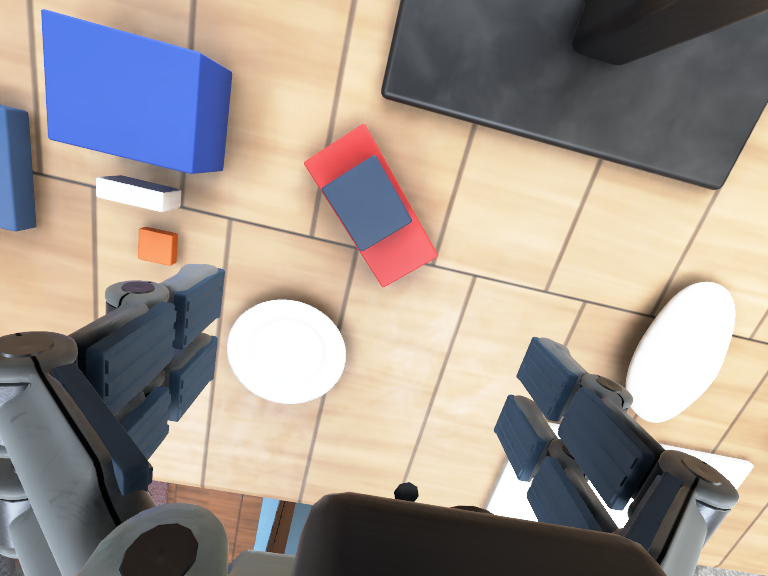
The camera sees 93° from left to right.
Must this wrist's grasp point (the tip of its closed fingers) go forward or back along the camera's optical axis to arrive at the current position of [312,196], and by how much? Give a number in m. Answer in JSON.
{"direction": "forward", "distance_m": 0.186}

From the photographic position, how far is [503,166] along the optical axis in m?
0.328

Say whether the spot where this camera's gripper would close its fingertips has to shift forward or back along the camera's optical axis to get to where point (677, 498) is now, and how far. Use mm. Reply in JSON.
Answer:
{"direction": "back", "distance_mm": 71}

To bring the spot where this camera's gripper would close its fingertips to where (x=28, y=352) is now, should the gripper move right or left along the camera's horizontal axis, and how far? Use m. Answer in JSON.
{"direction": "left", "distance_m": 0.061}

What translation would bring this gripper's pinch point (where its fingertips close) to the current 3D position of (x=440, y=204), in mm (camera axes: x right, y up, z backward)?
(57, 105, -191)

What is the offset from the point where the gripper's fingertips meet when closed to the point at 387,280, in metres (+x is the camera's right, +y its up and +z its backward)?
(0.008, 0.035, -0.192)

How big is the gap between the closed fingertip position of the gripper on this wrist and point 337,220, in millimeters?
217

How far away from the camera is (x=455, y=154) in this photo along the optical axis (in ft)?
1.063

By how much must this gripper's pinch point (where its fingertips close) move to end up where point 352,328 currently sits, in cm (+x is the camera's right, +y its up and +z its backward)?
(-2.8, -1.4, -23.2)

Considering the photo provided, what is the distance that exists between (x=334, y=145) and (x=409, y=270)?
0.125 meters

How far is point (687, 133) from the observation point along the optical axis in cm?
31.2

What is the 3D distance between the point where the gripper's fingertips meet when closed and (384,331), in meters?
0.235

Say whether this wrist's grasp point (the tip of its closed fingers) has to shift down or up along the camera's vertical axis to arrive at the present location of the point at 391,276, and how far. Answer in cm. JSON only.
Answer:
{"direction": "up", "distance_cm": 3.8}

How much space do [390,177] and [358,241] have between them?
0.203 feet

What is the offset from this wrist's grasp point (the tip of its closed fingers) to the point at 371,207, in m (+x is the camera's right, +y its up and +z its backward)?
(-0.005, 0.092, -0.143)

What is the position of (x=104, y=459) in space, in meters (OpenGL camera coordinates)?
(-0.041, -0.025, -0.054)

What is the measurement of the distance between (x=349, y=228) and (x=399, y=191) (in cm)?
5.6

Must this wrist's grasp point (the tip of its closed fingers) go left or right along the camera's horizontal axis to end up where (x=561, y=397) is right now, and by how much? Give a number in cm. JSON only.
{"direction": "right", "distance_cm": 6.5}

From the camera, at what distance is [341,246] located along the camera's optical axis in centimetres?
34.9

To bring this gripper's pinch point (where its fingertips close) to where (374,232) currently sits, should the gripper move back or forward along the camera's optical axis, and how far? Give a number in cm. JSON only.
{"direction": "forward", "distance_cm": 15.0}
